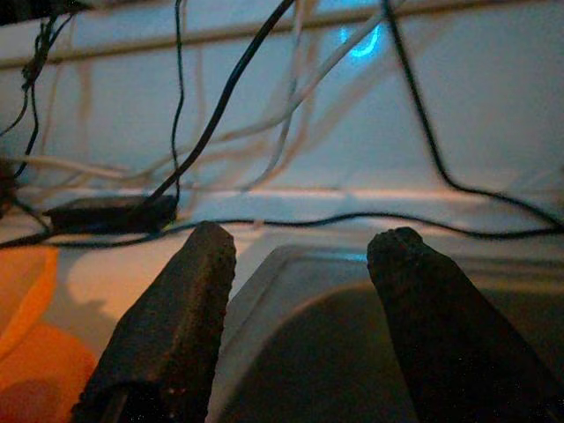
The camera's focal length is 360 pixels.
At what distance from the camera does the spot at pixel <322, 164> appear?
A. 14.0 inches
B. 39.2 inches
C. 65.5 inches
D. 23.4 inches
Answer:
A.
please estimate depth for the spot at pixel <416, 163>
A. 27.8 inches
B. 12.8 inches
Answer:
B.
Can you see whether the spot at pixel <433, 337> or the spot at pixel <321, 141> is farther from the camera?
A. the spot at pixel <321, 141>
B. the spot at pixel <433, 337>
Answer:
A.
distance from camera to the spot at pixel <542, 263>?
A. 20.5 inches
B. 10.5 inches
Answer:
B.
